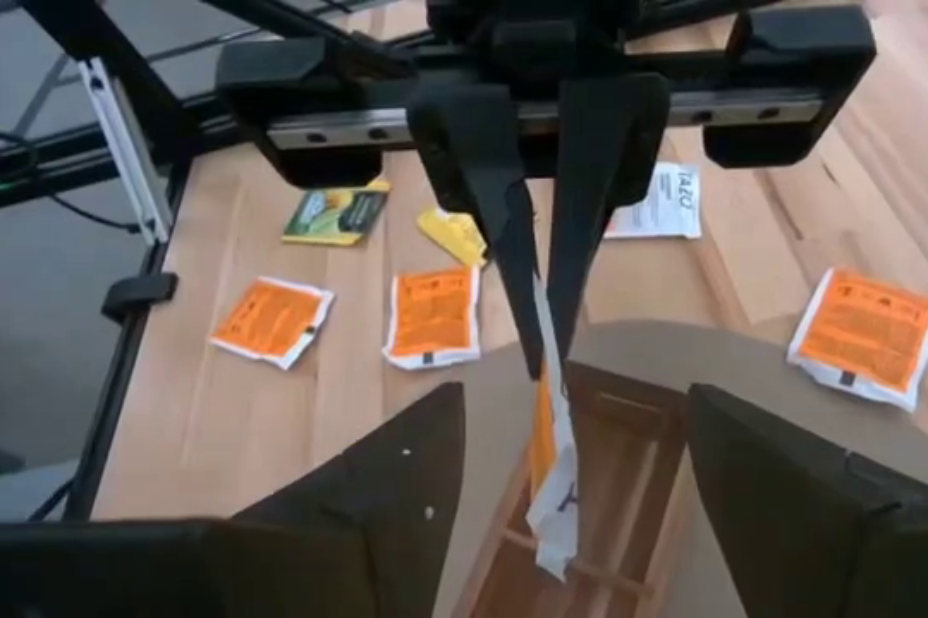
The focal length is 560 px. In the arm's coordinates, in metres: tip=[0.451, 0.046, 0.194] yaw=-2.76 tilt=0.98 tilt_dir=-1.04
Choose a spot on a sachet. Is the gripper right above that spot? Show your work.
Sachet: pixel (549, 438)
Going straight down, the gripper lands at: (631, 562)
Gap right in the picture ~ -0.011 m
Gap up in the picture ~ 0.003 m
Picture right, in the arm's axes = (cos(yaw), sin(yaw)) = (cos(-2.76), sin(-2.76)) = (-0.928, -0.372)
Picture up, in the arm's axes = (-sin(yaw), cos(yaw)) = (0.372, -0.928)
Move = gap right * picture right + gap up * picture up = -0.011 * (-0.928, -0.372) + 0.003 * (0.372, -0.928) = (0.011, 0.001) m
Target = tip + move = (0.451, 0.046) + (0.011, 0.001) = (0.462, 0.047) m
Distance to move = sqrt(0.011**2 + 0.001**2) = 0.011 m
Lined up (within 0.02 m)? 0.011 < 0.02, so yes
